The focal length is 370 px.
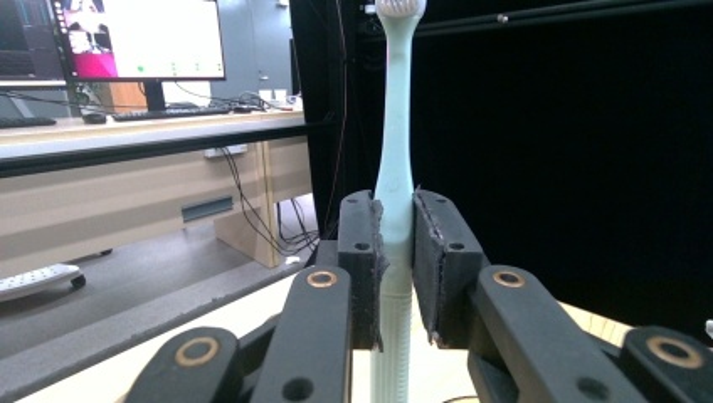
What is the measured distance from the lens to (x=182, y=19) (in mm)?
1490

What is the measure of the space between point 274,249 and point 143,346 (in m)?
1.318

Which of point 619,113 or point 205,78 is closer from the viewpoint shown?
point 619,113

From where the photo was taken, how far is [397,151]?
0.335 ft

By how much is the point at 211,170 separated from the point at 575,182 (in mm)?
1225

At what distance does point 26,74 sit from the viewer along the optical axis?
1.305 m

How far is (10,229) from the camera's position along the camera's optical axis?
1.057 meters

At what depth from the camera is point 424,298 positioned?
3.54 inches

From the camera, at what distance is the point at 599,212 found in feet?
2.973

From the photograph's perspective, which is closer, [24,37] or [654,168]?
[654,168]

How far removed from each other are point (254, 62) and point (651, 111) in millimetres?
3648

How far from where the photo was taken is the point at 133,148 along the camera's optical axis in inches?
37.35

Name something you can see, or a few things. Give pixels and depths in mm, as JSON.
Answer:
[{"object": "toothbrush", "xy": [396, 151], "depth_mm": 102}, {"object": "lit monitor", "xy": [138, 39], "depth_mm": 1417}]

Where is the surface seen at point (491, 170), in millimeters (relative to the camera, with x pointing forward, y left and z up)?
(1076, -398, 93)

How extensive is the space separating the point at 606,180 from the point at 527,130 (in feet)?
0.747

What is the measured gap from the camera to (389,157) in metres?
0.103

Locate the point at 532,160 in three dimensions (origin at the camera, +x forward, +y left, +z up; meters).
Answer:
(0.991, -0.478, 0.113)

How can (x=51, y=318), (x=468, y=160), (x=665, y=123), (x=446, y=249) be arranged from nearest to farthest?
(x=446, y=249) → (x=665, y=123) → (x=468, y=160) → (x=51, y=318)
